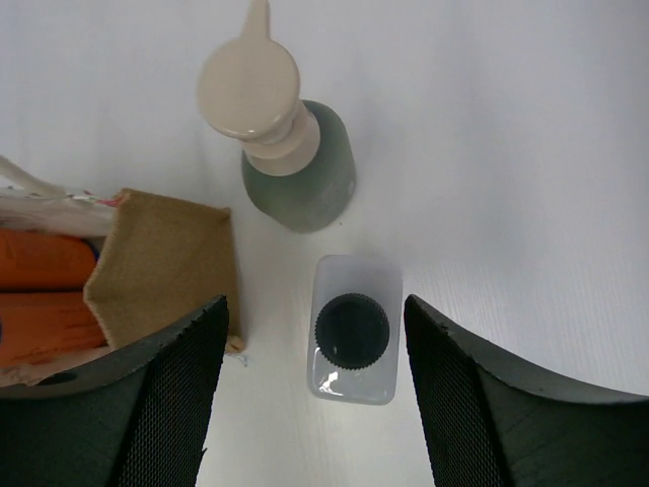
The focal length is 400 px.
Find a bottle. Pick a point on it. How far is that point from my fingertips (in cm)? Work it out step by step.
Where the fingertips would meet: at (314, 301), depth ≈ 14.9 cm
Bottle: at (37, 261), depth ≈ 32.5 cm
Ahead = object depth − fingertip depth = 32.5 − 14.9 = 17.6 cm
Right of the fingertips ≈ -23.4 cm
Down from the fingertips ≈ -0.8 cm
Distance = √(ahead² + right² + down²) = √(17.6² + (-23.4)² + (-0.8)²) = 29.3 cm
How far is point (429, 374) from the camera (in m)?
0.114
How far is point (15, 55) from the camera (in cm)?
44.9
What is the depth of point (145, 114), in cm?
41.6
